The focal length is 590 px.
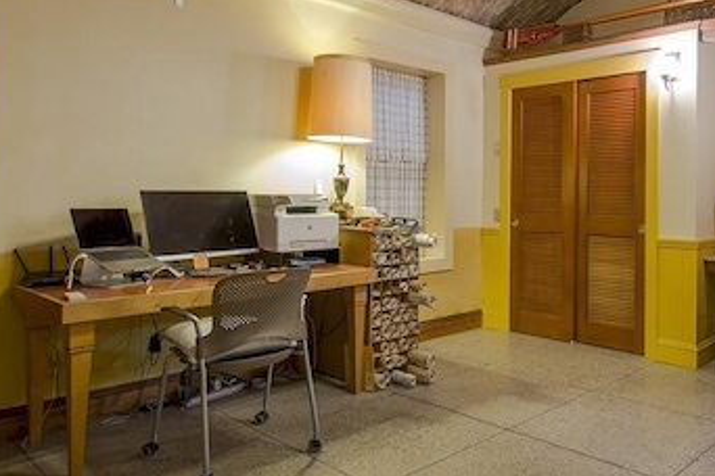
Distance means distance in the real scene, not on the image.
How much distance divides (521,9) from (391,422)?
159 inches

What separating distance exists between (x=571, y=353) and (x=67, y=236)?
3534 mm

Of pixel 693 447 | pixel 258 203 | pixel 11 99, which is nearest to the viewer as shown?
pixel 693 447

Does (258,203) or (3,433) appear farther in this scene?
(258,203)

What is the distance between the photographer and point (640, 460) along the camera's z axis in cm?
266

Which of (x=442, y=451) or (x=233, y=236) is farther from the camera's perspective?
(x=233, y=236)

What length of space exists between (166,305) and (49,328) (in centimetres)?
74

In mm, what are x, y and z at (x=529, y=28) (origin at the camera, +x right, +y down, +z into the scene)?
(1637, -1974, 5340)

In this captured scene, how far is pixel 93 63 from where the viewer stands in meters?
3.51

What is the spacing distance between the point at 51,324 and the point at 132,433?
716 millimetres

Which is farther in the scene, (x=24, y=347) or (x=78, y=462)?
(x=24, y=347)

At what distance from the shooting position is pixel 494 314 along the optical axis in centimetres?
545

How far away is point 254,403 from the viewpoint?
374 centimetres

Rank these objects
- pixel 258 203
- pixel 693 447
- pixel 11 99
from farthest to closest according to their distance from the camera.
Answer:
1. pixel 258 203
2. pixel 11 99
3. pixel 693 447

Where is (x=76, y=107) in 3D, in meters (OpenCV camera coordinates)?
(-1.48, -0.71, 3.46)

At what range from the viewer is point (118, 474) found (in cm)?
287

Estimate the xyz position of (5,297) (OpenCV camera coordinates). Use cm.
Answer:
(-174, 30, 333)

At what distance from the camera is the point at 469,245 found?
541 centimetres

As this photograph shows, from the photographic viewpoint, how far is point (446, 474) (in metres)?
2.66

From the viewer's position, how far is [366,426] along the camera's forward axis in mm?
3292

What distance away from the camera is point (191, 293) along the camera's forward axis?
9.91 feet

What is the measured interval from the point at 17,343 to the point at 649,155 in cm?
422

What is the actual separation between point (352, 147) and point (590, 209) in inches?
79.4
